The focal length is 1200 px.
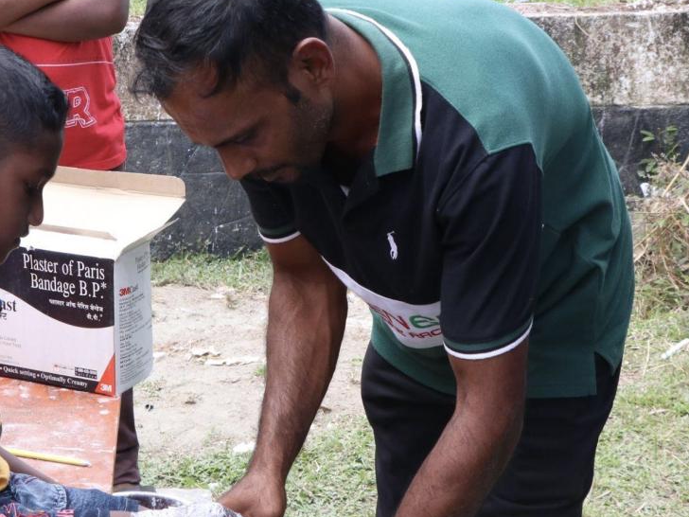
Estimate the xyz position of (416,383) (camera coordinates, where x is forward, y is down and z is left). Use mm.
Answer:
(2281, 238, -137)

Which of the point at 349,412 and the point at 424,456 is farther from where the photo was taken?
the point at 349,412

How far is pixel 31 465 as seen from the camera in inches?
96.3

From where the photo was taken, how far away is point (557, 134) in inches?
75.3

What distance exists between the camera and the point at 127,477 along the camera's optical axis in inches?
129

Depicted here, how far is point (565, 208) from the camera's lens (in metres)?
2.00

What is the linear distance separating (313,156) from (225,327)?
9.51 feet

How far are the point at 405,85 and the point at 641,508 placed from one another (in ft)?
7.06

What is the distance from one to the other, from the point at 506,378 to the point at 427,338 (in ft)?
1.08

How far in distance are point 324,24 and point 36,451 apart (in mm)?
1312

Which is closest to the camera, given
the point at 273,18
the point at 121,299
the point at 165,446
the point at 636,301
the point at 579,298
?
the point at 273,18

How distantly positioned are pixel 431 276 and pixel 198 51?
553 millimetres

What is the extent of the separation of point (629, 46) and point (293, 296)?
3120mm

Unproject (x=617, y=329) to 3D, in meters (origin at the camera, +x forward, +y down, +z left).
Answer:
(2.18, 0.13, -0.49)

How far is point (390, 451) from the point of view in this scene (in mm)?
2399

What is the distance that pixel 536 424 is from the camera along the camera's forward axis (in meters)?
2.11

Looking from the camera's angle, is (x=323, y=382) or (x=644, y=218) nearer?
(x=323, y=382)

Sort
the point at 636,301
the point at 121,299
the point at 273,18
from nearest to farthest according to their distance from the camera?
the point at 273,18, the point at 121,299, the point at 636,301

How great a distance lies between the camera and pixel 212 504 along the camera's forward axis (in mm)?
2160

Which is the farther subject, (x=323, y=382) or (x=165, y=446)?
(x=165, y=446)

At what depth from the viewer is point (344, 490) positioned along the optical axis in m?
3.60

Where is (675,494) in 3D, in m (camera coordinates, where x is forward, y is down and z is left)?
(3.62, 0.71, -0.99)

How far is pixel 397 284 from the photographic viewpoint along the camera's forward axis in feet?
6.47
